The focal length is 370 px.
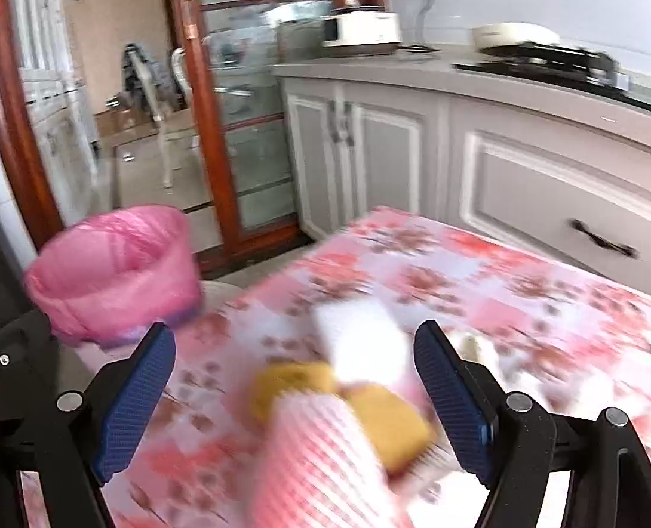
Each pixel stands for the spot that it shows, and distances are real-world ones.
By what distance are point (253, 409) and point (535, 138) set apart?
1.848 feet

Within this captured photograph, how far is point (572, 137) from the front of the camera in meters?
0.447

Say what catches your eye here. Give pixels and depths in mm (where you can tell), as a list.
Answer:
- table run white cabinets (411,150): 798 mm
- wood-framed glass door (232,66)
- pink flowered cloth (560,317): 342 mm
- stove (537,56): 595 mm
- pink-and-white ribbed wrapper (322,472): 181 mm
- white foam-like block (361,334): 297 mm

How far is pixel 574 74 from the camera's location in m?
0.536

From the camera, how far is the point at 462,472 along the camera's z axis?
0.621 feet

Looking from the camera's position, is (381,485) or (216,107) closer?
(381,485)

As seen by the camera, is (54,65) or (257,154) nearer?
(257,154)

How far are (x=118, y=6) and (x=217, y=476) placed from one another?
586.1cm

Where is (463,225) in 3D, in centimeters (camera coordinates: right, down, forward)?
(29.7, -7.8, 74.7)

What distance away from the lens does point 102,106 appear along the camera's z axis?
4333 millimetres

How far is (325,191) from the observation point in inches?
49.19

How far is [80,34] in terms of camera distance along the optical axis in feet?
11.670

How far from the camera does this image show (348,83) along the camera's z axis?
884 mm

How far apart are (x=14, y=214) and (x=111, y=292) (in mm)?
1048

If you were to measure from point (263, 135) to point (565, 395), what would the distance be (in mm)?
1441

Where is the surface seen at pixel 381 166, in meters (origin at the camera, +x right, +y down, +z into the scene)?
(0.147, -0.251, 0.923)

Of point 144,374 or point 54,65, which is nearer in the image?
point 144,374

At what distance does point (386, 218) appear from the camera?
1.836 ft
